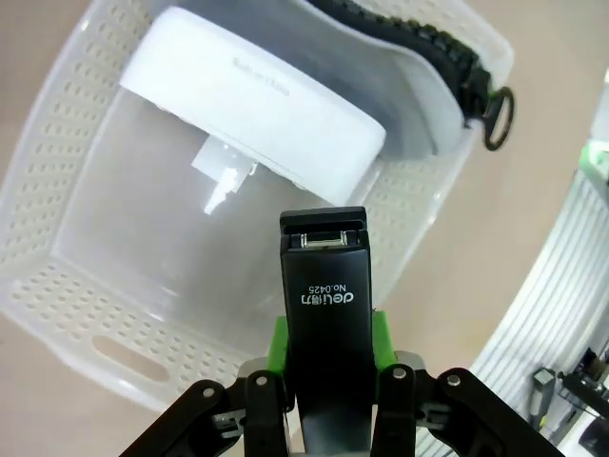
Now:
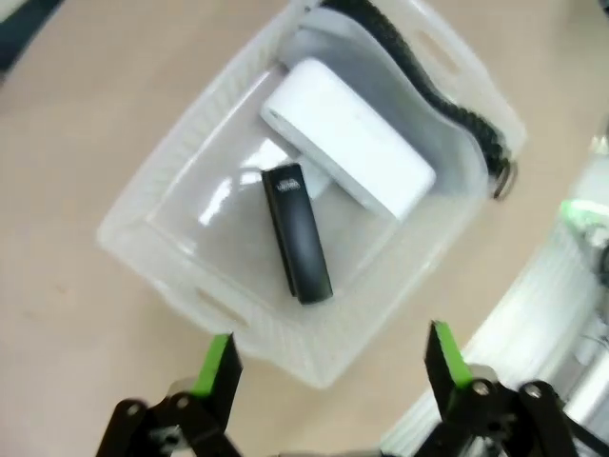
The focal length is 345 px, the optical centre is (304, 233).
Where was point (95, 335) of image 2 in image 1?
[44, 379]
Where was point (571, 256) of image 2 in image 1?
[597, 208]
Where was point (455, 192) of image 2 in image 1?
[424, 152]
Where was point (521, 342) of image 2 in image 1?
[552, 314]
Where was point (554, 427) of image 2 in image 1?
on the gripper
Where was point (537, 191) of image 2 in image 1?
[548, 136]
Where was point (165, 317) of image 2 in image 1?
hidden
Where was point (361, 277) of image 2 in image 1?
hidden
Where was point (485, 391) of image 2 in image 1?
on the gripper
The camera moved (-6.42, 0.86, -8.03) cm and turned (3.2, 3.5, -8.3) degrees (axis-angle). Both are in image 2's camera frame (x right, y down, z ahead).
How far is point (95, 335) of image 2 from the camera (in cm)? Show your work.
Match in image 1: (44, 379)
Lens distortion: too large to triangulate
Depth by eye ≈ 29.2 cm
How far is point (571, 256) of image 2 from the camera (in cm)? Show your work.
Match in image 1: (597, 208)
Lens distortion: too large to triangulate
Depth by eye ≈ 57.6 cm
